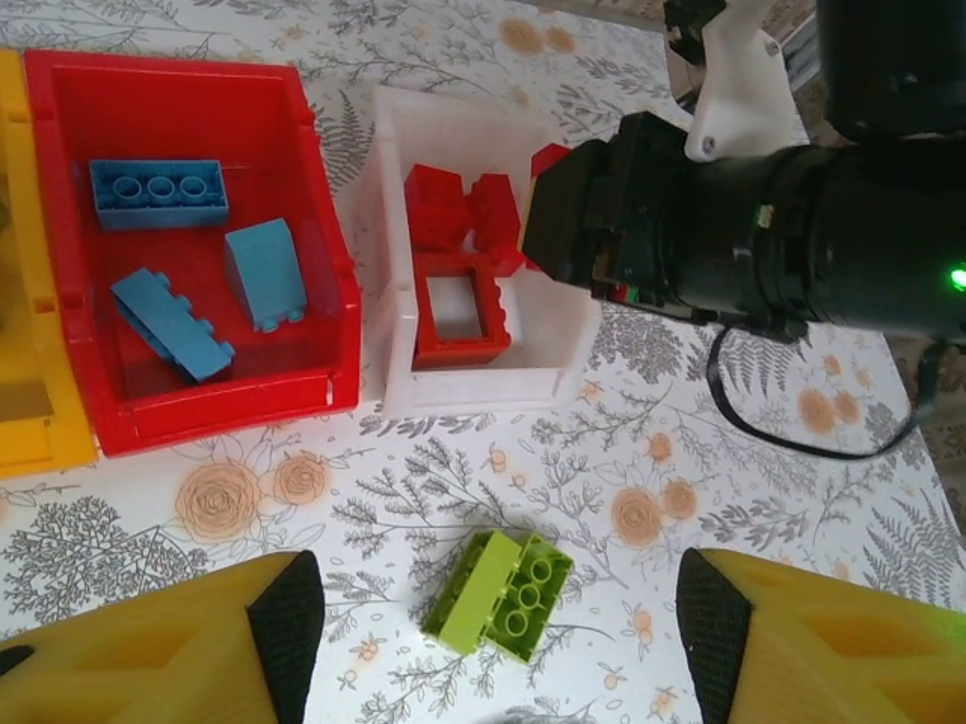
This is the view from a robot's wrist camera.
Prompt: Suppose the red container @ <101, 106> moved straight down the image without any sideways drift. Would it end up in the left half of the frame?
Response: yes

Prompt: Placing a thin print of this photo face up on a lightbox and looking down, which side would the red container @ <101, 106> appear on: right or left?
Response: left

